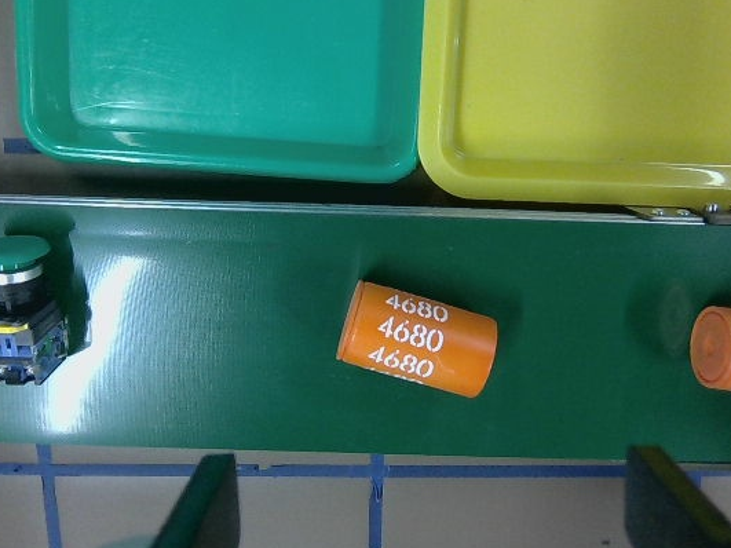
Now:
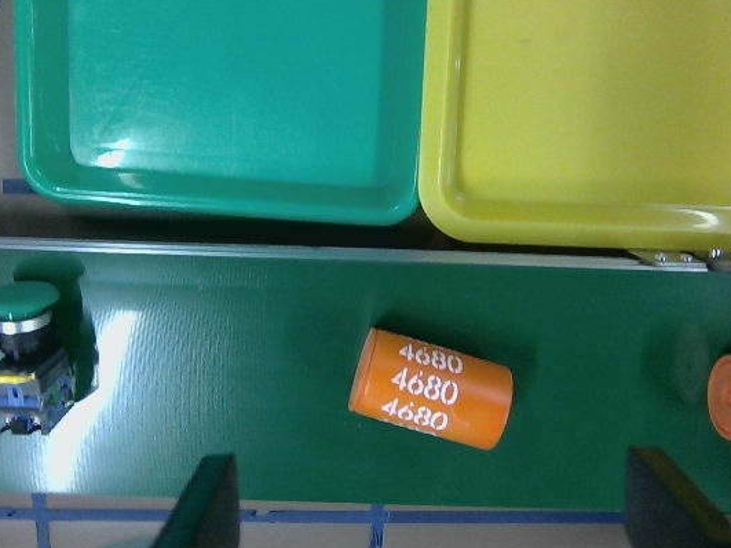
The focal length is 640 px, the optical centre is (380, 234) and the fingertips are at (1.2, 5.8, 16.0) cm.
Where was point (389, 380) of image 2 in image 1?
[375, 329]
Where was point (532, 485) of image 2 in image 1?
[518, 433]
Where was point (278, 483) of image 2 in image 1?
[272, 433]
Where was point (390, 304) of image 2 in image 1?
[378, 258]
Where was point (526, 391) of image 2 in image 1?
[511, 341]
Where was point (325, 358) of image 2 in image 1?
[314, 310]
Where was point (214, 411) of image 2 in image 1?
[204, 362]
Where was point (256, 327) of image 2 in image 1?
[246, 279]
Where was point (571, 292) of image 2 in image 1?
[562, 245]
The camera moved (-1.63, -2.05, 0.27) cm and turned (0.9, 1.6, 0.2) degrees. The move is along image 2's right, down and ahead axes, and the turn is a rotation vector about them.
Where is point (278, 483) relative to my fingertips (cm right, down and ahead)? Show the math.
In image 1: (272, 433)
Lens distortion: small
Without the rotation = (272, 433) rotated by (-0.9, -1.6, -0.2) degrees = (254, 446)
Parallax in y = 446 − 483 = -37 px
Pixels from centre = 446 − 234 = 212 px
Depth = (focal length × move down − pixels from centre × move ahead) ÷ parallax = (640 × (-2.05) − 212 × 0.27) ÷ (-37) = (-1312 − 57.24) ÷ (-37) = -1369.24 ÷ (-37) = 37.0 cm
Right of the camera = (x − centre x) × depth ÷ focal length = (278 − 380) × 37.0 ÷ 640 = -5.9 cm
Down from the camera = (y − centre y) × depth ÷ focal length = (483 − 234) × 37.0 ÷ 640 = 14.4 cm
Offset = (right, down, depth) − fingertips = (-5.9, 14.4, 37.0) − (1.2, 5.8, 16.0) = (-7.1, 8.6, 21.0) cm
Is that point where the fingertips would close? no
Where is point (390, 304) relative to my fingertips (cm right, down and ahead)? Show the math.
In image 1: (378, 258)
Lens distortion: small
Without the rotation = (378, 258) rotated by (-0.9, -1.6, -0.2) degrees = (360, 268)
Parallax in y = 268 − 304 = -36 px
Pixels from centre = 268 − 234 = 34 px
Depth = (focal length × move down − pixels from centre × move ahead) ÷ parallax = (640 × (-2.05) − 34 × 0.27) ÷ (-36) = (-1312 − 9.18) ÷ (-36) = -1321.18 ÷ (-36) = 36.7 cm
Right of the camera = (x − centre x) × depth ÷ focal length = (390 − 380) × 36.7 ÷ 640 = 0.6 cm
Down from the camera = (y − centre y) × depth ÷ focal length = (304 − 234) × 36.7 ÷ 640 = 4.0 cm
Offset = (right, down, depth) − fingertips = (0.6, 4.0, 36.7) − (1.2, 5.8, 16.0) = (-0.6, -1.8, 20.7) cm
Is that point where the fingertips would close? no
